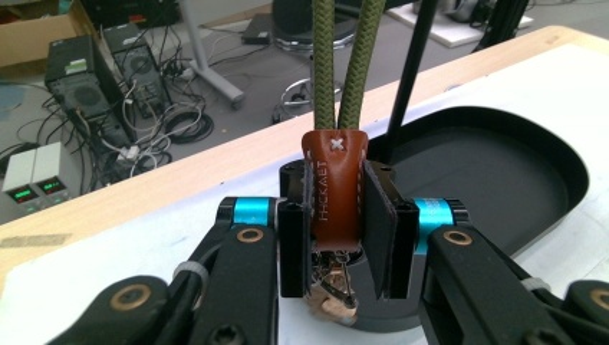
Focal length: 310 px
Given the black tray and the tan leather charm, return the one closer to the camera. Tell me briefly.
The tan leather charm is closer.
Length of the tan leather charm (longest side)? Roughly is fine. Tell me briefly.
It's 3 centimetres long.
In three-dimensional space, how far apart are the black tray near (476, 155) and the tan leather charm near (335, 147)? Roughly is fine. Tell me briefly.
About 31 centimetres, straight-line.
